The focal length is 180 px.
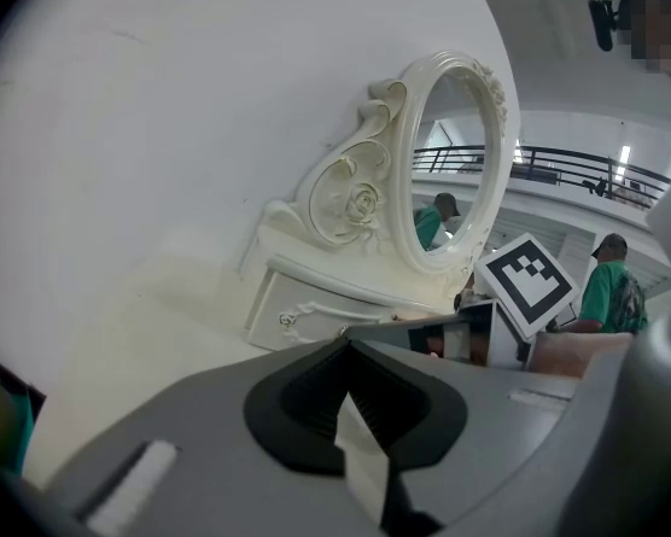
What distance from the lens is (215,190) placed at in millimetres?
218

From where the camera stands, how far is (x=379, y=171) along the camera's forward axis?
0.28 meters

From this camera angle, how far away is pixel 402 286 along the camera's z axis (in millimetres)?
434

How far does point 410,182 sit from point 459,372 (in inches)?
13.01

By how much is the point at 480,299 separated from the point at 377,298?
103 mm

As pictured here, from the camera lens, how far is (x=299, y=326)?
7.05 inches

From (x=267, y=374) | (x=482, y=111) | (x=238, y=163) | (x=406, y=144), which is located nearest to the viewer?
(x=267, y=374)

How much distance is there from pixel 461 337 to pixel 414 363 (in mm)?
61

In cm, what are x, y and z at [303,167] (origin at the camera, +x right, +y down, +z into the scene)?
(-5.2, -15.9, 25.9)

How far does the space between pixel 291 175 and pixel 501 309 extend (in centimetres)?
29.5

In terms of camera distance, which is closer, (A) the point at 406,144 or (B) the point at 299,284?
(B) the point at 299,284

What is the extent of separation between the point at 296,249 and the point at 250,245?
7.0 cm

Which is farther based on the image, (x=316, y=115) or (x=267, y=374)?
(x=316, y=115)

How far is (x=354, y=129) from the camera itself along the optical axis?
0.867 ft

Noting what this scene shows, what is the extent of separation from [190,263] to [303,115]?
0.931ft

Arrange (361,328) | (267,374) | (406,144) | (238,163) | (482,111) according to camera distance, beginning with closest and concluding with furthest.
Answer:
(267,374)
(361,328)
(238,163)
(406,144)
(482,111)

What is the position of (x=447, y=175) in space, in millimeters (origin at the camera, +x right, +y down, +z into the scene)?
(1982, -1639, 2648)

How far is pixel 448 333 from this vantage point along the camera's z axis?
0.376 feet

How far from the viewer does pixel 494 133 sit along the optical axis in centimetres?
41.4

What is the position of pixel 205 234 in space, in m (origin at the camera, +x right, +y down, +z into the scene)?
(-0.189, -0.046, 0.233)

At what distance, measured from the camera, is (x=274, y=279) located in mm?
151

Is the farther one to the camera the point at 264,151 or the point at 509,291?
the point at 264,151

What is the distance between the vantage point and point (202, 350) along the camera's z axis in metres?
0.27
